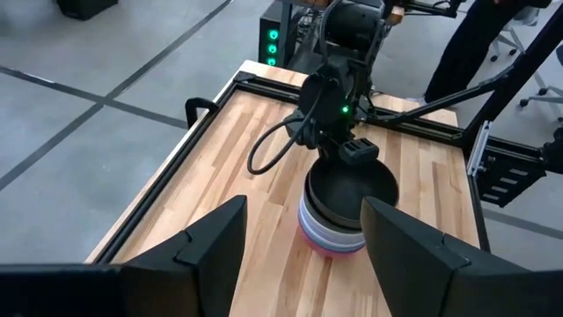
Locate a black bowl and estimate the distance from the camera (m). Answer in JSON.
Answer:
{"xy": [352, 188], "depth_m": 0.473}

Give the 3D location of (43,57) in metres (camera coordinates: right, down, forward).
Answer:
(-2.128, -0.916, 2.499)

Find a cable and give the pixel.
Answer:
[265, 153]

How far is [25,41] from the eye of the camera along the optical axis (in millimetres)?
2623

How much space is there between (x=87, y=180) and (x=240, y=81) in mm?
1350

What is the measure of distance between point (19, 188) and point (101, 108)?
774 millimetres

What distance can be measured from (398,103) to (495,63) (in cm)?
307.7

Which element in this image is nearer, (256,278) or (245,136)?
(256,278)

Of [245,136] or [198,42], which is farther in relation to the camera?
[198,42]

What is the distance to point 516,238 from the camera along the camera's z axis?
1.738m

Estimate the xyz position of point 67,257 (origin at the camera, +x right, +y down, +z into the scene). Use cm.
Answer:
(-107.1, 47.8, 139.6)

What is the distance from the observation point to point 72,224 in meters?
1.512

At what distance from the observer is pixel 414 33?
138.63 inches

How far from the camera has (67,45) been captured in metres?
2.667

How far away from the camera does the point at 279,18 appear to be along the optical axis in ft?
7.515

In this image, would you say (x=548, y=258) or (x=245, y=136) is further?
(x=548, y=258)

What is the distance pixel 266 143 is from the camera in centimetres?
79.5

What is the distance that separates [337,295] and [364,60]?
424mm

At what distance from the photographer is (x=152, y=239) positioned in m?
0.576
